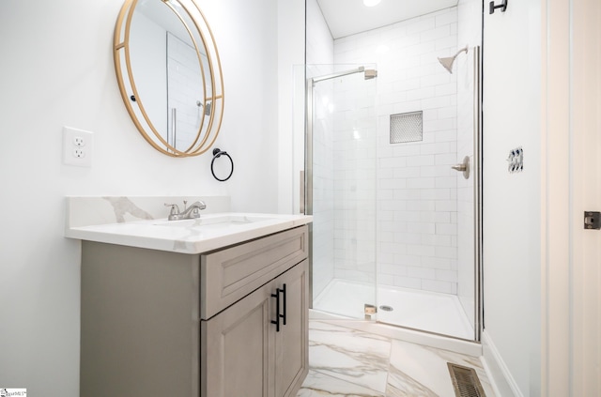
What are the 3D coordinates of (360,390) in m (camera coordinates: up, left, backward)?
(-0.93, -0.29, -1.23)

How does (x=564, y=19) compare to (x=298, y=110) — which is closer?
(x=564, y=19)

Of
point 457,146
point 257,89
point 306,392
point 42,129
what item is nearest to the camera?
point 42,129

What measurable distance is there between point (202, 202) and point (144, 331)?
68cm

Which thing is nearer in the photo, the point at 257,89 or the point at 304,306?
the point at 304,306

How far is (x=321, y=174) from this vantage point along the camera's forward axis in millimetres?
2133

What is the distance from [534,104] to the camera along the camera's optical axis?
0.85 m

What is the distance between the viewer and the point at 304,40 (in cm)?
211

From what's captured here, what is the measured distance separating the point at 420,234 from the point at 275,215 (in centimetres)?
175

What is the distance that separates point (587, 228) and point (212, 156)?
157cm

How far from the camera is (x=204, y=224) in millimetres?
1187

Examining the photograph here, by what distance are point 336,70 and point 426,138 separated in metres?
1.07

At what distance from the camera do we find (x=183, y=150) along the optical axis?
125cm

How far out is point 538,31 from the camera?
832mm

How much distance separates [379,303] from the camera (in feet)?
7.34

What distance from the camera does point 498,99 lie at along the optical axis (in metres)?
1.30

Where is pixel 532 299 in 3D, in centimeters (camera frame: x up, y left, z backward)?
(-35, -80, -87)

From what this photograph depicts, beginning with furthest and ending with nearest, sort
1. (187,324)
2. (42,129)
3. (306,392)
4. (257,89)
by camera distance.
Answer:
(257,89) → (306,392) → (42,129) → (187,324)

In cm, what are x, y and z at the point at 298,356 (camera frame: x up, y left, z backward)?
(-72, 1, -116)

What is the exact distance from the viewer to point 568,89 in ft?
2.58

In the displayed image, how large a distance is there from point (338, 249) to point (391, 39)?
7.09 feet

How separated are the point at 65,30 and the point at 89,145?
14.3 inches

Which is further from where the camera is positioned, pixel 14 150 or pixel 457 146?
pixel 457 146
